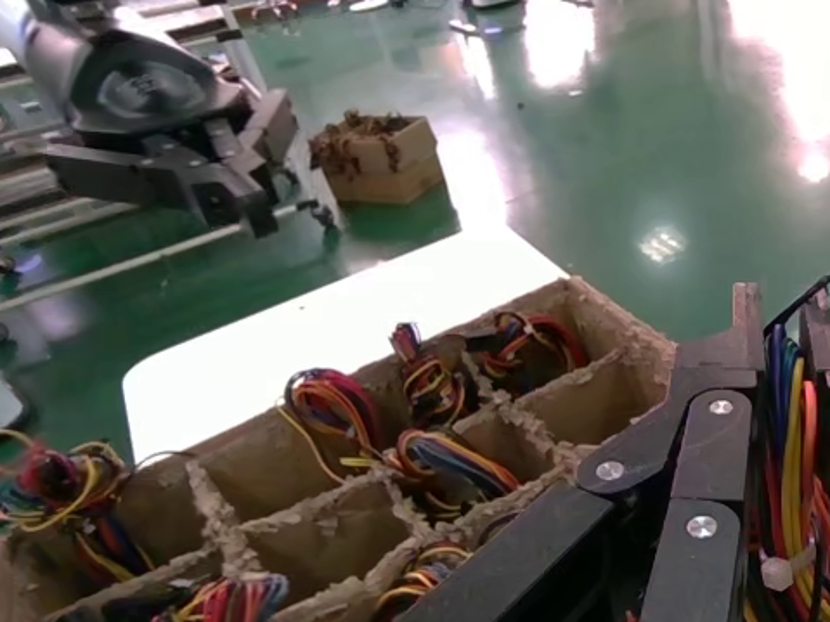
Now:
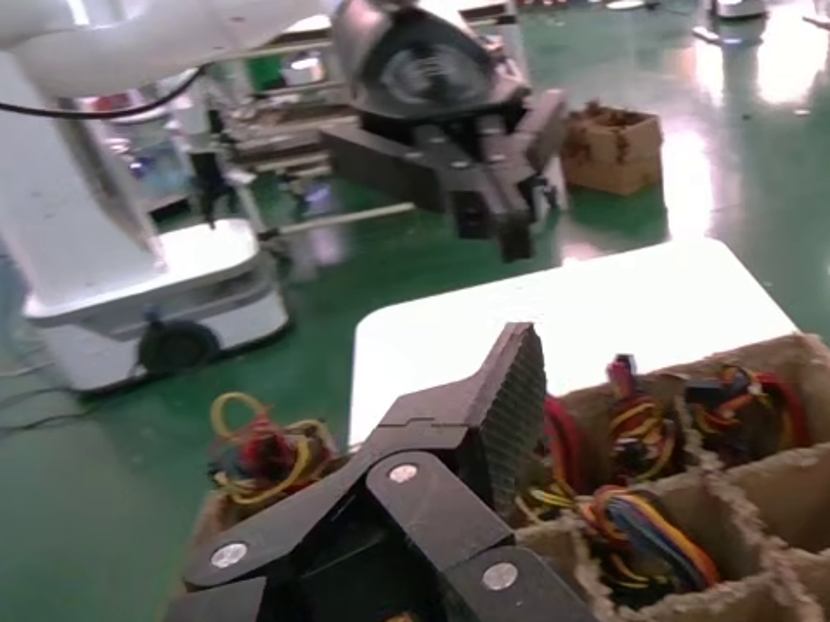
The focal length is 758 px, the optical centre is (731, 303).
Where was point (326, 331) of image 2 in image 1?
[76, 412]
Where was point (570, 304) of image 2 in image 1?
[361, 310]
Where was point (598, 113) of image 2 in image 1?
[359, 123]
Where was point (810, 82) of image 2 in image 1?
[580, 62]
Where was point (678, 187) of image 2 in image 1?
[462, 187]
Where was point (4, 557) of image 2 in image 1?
out of view
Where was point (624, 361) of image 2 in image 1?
[405, 328]
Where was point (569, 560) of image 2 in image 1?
[385, 506]
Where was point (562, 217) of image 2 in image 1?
[342, 237]
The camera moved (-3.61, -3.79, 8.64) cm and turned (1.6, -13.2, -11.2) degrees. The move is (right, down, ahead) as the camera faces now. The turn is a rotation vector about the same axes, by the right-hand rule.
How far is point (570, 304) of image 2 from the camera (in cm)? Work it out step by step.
Match in image 1: (361, 310)
Lens distortion: small
Without the rotation = (361, 310) rotated by (-1.6, 13.2, 11.2) degrees = (561, 280)
Disparity in y = 280 - 304 = -24 px
Pixels from centre = 280 - 303 = -23 px
Depth = (focal length × move down - pixels from centre × move ahead) / disparity = (758 × (-3.79) - (-23) × 8.64) / (-24) = (-2872.82 - (-198.72)) / (-24) = -2674.1 / (-24) = 111.4 cm
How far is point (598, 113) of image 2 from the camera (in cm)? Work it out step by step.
Match in image 1: (359, 123)
Lens distortion: small
Without the rotation = (359, 123) rotated by (-1.6, 13.2, 11.2) degrees = (593, 111)
Disparity in x = 593 - 598 = -5 px, too small to triangulate
Estimated depth ≈ 347.6 cm
